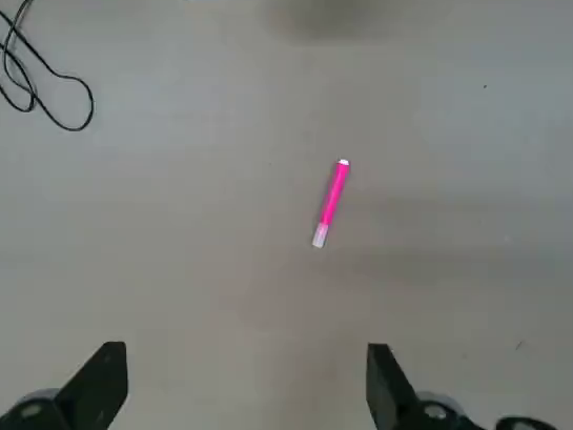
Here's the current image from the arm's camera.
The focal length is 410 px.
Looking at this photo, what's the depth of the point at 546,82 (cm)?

58.0 cm.

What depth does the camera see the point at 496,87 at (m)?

0.580 m.

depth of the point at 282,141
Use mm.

591 mm.

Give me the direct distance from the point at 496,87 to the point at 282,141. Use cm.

31.0 cm.

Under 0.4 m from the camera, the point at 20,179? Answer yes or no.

No.

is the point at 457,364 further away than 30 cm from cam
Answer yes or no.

Yes.

